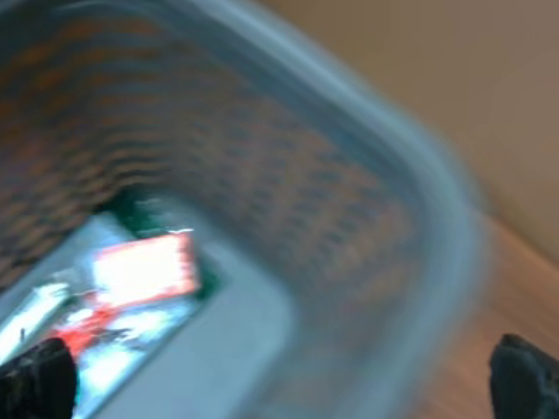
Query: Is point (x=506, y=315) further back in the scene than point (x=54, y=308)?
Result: Yes.
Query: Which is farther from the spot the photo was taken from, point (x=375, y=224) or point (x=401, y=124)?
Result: Point (x=375, y=224) is more distant.
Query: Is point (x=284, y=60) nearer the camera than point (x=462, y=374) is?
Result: Yes.
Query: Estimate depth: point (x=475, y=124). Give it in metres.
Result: Point (x=475, y=124) sits about 0.503 m away.
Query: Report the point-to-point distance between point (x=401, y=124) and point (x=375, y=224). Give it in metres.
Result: It's about 0.073 m.
